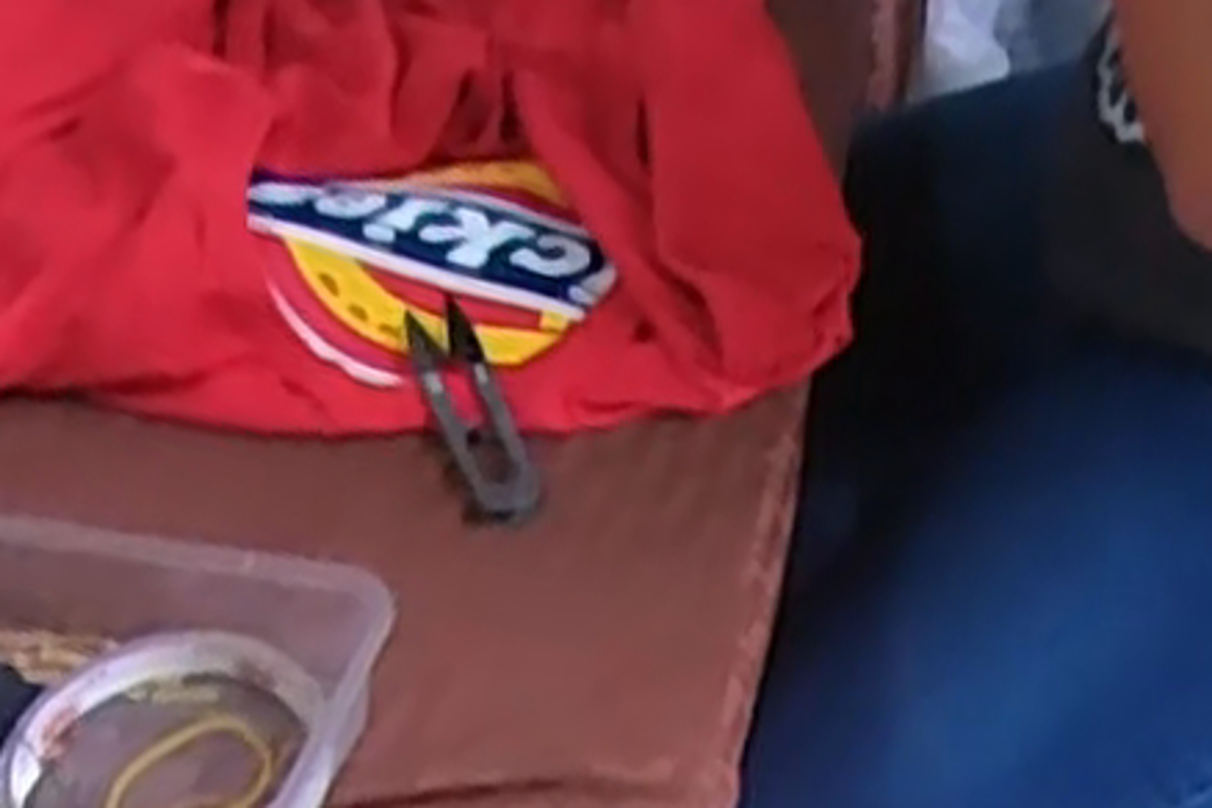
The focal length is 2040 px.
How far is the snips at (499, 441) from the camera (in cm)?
64.7
